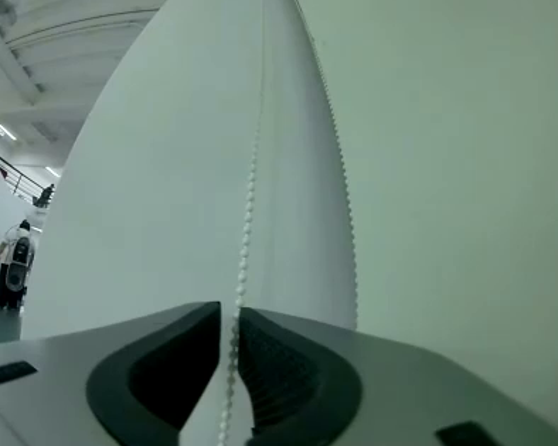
[request] Q: distance between the surface at (291, 132) and the surface at (282, 190)? In cm, please. Digits only.
[reply] 5.7
[request] Determine whether the surface at (140, 295) is positioned farther from the camera than the surface at (230, 155). Write 1 for yes and 0 for no.
[reply] 0
[request] I'd like to know which is nearer the camera: the surface at (291, 132) or the surface at (291, 262).
[reply] surface at (291, 262)
[request] the depth at the surface at (95, 140)? In cm, please. Digits only.
[reply] 13.8
[request] Which would the camera see as farther away: the surface at (132, 237) or the surface at (282, 190)?
[reply] surface at (282, 190)
[request] The surface at (291, 262) from the surface at (95, 140), distance? In cm, please. Digits only.
[reply] 19.7
